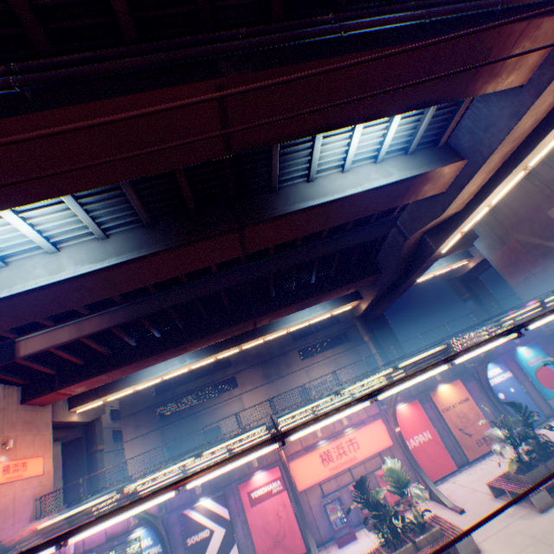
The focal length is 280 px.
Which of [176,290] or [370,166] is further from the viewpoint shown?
[176,290]

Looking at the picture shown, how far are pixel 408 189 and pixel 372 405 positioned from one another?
1425cm

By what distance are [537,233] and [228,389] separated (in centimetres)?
3766

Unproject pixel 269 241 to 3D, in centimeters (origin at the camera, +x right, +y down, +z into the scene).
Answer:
(-34, -166, 1282)

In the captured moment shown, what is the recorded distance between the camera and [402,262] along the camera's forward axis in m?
21.3

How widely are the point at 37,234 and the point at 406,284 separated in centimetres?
2401

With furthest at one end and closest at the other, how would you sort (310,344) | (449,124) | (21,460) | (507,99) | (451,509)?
(310,344), (21,460), (451,509), (449,124), (507,99)

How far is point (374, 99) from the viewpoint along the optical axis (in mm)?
8453

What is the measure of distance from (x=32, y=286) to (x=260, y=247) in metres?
8.61

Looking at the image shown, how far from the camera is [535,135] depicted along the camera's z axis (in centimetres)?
1162

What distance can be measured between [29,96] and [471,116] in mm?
15730

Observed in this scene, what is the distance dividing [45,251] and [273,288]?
14.1 metres

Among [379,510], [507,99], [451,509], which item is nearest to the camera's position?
[507,99]

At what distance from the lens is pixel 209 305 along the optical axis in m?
20.0

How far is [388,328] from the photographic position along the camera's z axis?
31.5 metres

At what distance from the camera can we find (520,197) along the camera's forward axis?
68.6 feet

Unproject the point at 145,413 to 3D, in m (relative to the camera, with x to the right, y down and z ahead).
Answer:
(-17.49, 18.18, 36.94)

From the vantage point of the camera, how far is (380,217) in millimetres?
18438

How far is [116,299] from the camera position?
48.3 ft

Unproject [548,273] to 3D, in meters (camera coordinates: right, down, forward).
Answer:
(20.39, -0.23, 20.81)

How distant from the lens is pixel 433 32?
768 centimetres

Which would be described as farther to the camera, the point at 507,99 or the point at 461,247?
the point at 461,247

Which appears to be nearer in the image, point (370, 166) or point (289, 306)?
point (370, 166)
